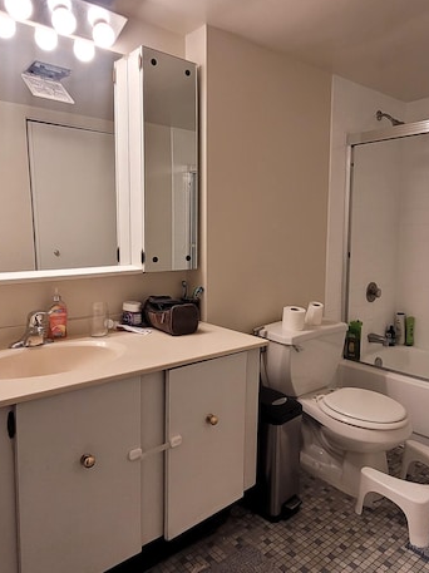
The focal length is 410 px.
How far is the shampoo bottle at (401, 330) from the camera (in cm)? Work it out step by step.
Endpoints: (400, 311), (399, 345)
Actual span ≈ 23.7 cm
Apparent span = sqrt((400 - 399)^2 + (345 - 311)^2) = 34 px
Depth = focal length * actual span / apparent span = 410 * 23.7 / 34 = 285.8 cm
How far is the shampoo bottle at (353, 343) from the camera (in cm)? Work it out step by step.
Endpoints: (354, 320), (351, 360)
Actual span ≈ 25.3 cm
Apparent span = sqrt((354 - 351)^2 + (360 - 320)^2) = 40 px
Depth = focal length * actual span / apparent span = 410 * 25.3 / 40 = 259.3 cm
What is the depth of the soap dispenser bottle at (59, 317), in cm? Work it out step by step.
Endpoints: (57, 288), (57, 339)
Actual span ≈ 18.6 cm
Apparent span = 339 - 288 = 51 px
Depth = focal length * actual span / apparent span = 410 * 18.6 / 51 = 149.5 cm
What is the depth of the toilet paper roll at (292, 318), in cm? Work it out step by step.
Endpoints: (294, 305), (294, 331)
Actual span ≈ 12.3 cm
Apparent span = 331 - 305 = 26 px
Depth = focal length * actual span / apparent span = 410 * 12.3 / 26 = 194.0 cm
